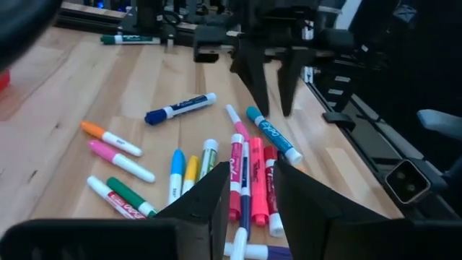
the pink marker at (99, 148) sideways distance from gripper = left: 15.7 centimeters
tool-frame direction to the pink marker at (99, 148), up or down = down
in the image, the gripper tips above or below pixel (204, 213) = above
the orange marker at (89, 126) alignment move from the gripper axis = left: 18.2 centimeters and down: 3.3 centimeters
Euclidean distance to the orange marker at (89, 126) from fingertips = 24.9 centimeters
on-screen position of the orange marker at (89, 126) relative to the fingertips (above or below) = above
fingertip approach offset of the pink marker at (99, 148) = 13.8 centimeters
